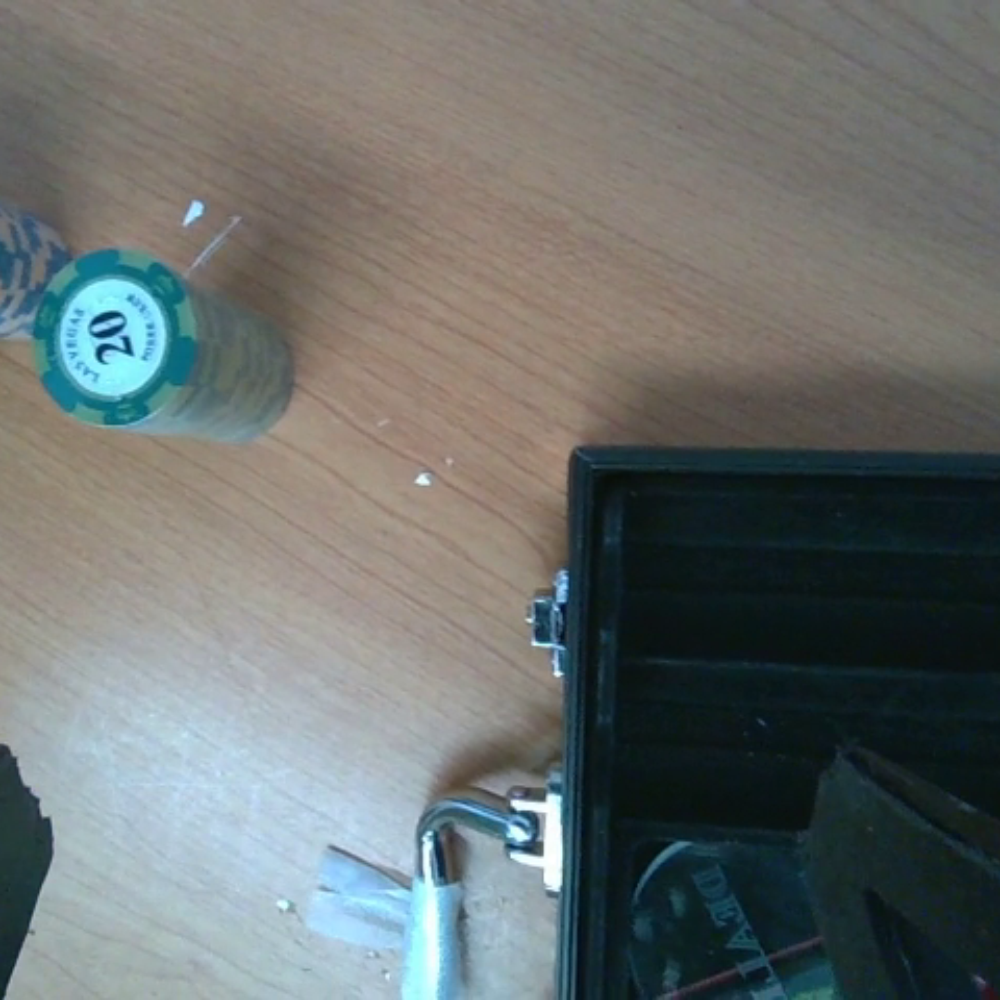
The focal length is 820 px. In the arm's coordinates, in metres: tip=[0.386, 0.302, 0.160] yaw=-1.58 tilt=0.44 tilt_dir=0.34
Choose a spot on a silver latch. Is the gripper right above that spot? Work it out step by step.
Silver latch: pixel (546, 615)
Spot straight below the gripper: (502, 599)
Error right in the picture ≈ 0.013 m
Error up in the picture ≈ 0.001 m
Picture right, in the arm's axes = (cos(yaw), sin(yaw)) = (cos(-1.58), sin(-1.58)) = (-0.009, -1.000)
Picture up, in the arm's axes = (-sin(yaw), cos(yaw)) = (1.000, -0.009)
Move = error right · picture right + error up · picture up = 0.013 · (-0.009, -1.000) + 0.001 · (1.000, -0.009) = (0.001, -0.013) m
Target = tip + move = (0.386, 0.302) + (0.001, -0.013) = (0.387, 0.289) m
Distance to move = √(0.001² + (-0.013)²) = 0.013 m
Lined up (within 0.02 m)? 0.013 < 0.02, so yes
